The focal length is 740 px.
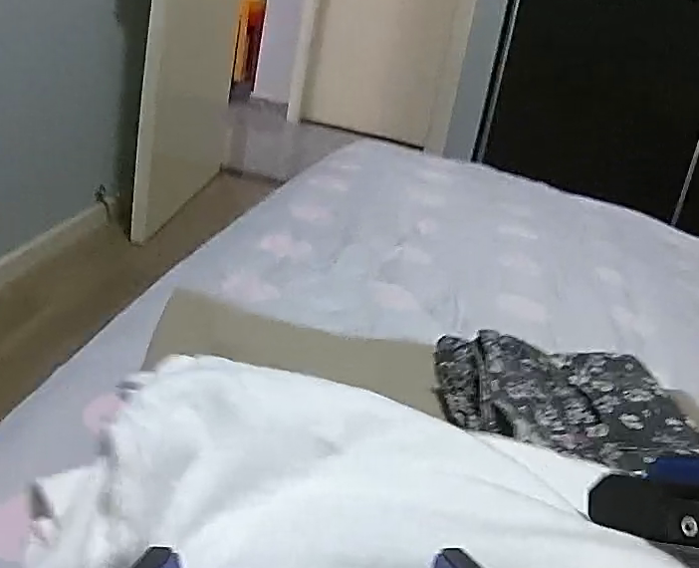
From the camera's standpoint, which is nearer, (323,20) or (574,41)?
(574,41)

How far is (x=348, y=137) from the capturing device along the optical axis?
369.5cm

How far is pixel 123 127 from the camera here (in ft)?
6.91

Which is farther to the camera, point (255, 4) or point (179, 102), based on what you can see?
point (255, 4)

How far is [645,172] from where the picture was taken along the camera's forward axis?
2.38 m

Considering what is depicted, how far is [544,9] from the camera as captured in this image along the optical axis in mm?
2281

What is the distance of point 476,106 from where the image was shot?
8.015 feet

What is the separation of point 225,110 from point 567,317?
1982 millimetres

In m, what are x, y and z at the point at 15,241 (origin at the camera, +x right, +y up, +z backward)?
(-0.845, 0.127, -1.761)

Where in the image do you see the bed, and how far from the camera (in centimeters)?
[507,242], 115.2 centimeters

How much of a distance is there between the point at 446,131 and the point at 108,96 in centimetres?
113.0

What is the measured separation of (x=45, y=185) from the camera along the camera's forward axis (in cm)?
181.9

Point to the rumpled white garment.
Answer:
(308,492)

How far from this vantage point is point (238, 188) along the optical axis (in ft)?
9.06

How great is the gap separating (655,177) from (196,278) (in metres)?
1.98

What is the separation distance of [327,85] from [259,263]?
2.90 m

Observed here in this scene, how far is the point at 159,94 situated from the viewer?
2.03 metres

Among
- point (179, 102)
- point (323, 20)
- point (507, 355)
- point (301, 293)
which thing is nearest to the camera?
point (507, 355)

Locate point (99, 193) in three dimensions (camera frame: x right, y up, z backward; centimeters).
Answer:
(-72.9, 27.8, -209.4)
